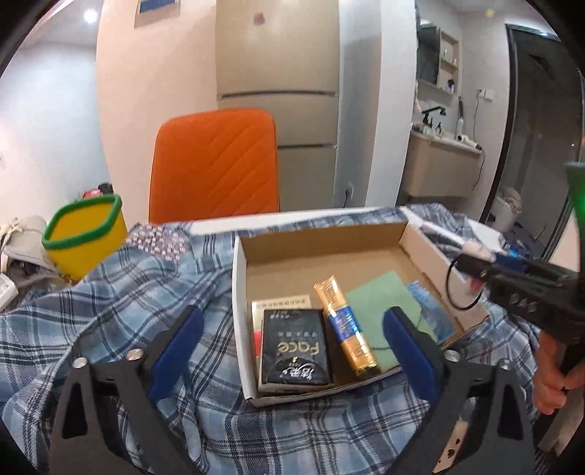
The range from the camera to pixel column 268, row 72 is 0.696 m.
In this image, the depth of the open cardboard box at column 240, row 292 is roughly 0.203 m.
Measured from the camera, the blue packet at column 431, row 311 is 0.180 m away.
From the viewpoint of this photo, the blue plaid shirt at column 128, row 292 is 0.180 m away.
